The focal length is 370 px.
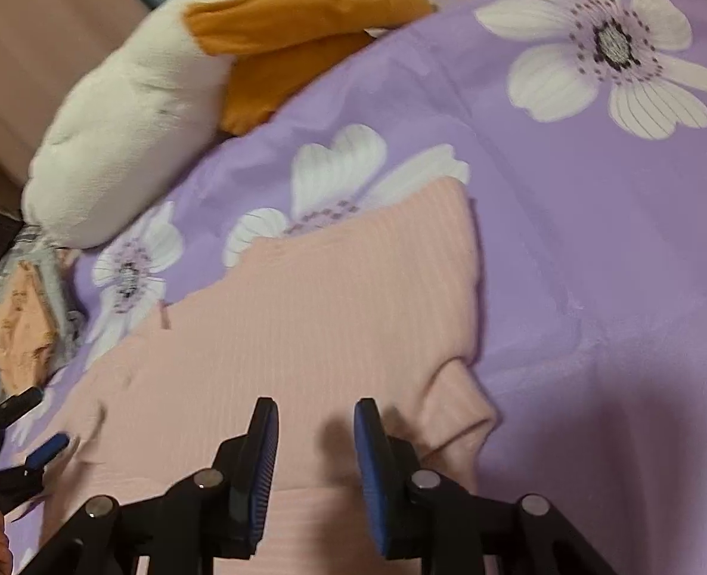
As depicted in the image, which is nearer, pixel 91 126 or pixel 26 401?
pixel 26 401

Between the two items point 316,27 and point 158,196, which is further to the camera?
point 158,196

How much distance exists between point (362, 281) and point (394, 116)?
0.158 meters

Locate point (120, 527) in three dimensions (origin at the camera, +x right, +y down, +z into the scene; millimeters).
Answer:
(-50, 52, 55)

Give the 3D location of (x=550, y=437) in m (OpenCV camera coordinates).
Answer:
(0.068, 0.049, 0.104)

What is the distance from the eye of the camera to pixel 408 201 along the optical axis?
0.215 meters

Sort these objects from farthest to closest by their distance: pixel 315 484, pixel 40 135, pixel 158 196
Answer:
pixel 40 135 → pixel 158 196 → pixel 315 484

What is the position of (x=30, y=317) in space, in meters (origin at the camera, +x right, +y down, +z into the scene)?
(-0.518, 0.036, 0.418)

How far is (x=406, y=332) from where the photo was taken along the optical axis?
0.158 m

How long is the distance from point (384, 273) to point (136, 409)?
0.211 m

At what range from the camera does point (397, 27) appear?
34.4 cm

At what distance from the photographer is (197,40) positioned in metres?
0.239

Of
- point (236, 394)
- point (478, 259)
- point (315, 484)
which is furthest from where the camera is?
point (236, 394)

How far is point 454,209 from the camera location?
187 millimetres

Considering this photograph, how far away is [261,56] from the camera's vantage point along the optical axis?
0.296 m

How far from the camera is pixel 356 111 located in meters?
0.279

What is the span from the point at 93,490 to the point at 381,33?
1.777 ft

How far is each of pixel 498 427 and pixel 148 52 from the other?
38.8cm

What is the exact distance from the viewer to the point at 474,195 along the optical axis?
0.201 meters

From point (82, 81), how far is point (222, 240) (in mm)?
297

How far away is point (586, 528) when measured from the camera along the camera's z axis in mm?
77

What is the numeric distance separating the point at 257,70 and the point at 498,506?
373mm

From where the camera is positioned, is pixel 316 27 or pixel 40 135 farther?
pixel 40 135
